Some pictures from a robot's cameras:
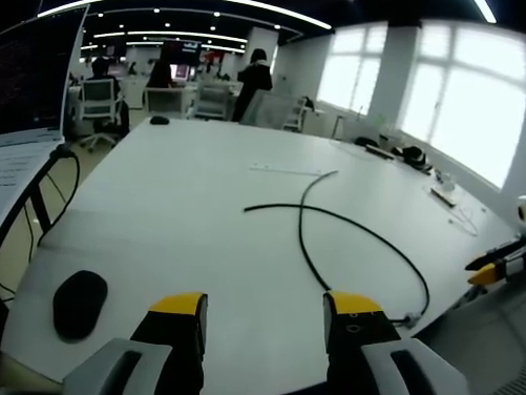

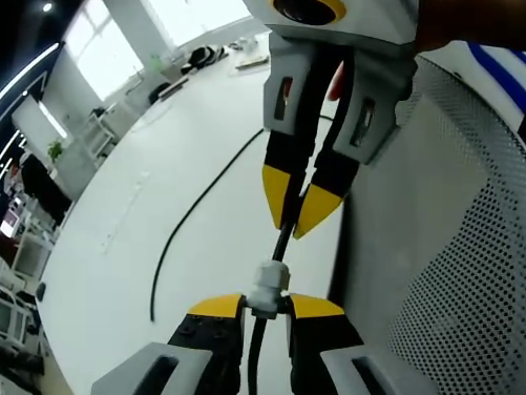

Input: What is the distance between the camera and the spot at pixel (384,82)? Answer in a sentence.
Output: It's about 0.082 metres away.
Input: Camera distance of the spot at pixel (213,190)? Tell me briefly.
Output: Estimated at 0.462 metres.
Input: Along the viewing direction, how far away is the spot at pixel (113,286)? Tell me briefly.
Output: Looks like 0.406 metres.
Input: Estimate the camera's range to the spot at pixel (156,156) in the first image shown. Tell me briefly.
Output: Roughly 0.610 metres.
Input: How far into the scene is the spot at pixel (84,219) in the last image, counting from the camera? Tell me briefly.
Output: 0.675 metres or so.
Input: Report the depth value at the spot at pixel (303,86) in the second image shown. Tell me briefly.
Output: 0.107 metres from the camera.
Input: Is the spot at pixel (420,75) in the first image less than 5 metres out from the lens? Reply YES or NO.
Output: YES
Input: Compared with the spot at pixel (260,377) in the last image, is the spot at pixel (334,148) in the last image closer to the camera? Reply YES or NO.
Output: YES
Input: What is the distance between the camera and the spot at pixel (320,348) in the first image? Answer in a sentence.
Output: That's 0.220 metres.
